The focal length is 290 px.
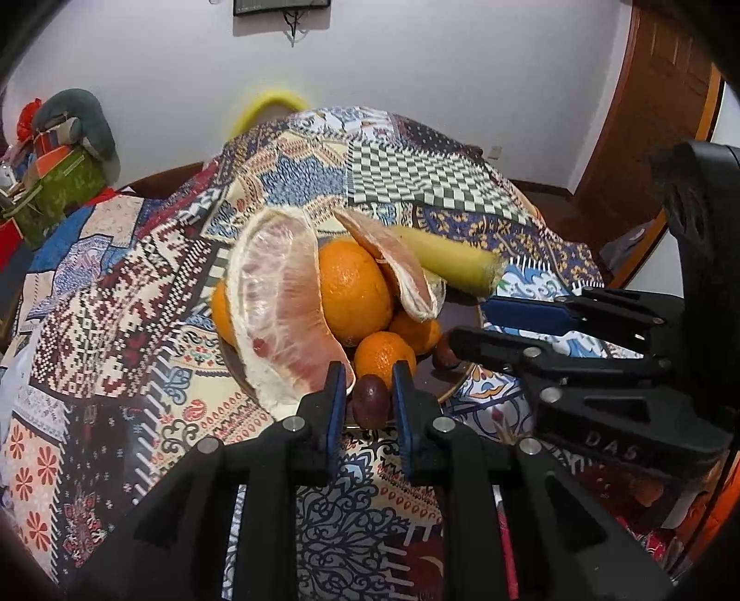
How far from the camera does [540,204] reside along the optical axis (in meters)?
1.659

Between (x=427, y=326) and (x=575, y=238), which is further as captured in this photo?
(x=575, y=238)

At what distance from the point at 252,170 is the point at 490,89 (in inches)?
58.50

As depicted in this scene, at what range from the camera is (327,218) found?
0.307 meters

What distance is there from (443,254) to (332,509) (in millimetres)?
190

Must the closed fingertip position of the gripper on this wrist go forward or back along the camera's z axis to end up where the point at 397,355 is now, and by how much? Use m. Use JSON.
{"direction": "forward", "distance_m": 0.022}

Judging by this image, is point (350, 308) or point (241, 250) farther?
point (350, 308)

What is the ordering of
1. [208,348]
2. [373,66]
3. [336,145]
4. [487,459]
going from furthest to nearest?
[373,66], [336,145], [208,348], [487,459]

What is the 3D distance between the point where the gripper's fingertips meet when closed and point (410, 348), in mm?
37

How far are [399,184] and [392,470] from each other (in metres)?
0.345

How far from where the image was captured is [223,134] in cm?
105.8

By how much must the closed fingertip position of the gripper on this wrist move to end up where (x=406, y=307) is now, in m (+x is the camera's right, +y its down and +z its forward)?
(0.018, -0.030, 0.010)

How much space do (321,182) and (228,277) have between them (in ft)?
0.935

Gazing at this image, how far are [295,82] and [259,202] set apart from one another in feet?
3.523

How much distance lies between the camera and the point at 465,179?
0.407 m

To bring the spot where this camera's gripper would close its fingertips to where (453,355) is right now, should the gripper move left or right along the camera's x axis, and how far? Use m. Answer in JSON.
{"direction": "right", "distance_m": 0.050}

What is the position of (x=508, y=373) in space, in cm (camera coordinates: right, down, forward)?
(6.1, 3.3, 11.1)

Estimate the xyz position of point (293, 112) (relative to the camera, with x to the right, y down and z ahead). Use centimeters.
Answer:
(-35.7, -86.6, 108.4)

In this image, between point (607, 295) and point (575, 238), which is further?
point (575, 238)

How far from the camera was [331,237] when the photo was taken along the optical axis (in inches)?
11.25

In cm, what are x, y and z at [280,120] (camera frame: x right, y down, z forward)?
(-18.2, -35.7, 46.9)

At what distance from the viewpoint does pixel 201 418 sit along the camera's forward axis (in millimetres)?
144

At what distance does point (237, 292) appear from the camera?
0.130m

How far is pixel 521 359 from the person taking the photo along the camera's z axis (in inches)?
4.06

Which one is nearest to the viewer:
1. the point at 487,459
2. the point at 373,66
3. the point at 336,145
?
the point at 487,459

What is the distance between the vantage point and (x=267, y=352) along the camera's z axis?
13.0 centimetres

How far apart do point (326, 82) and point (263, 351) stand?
1338 mm
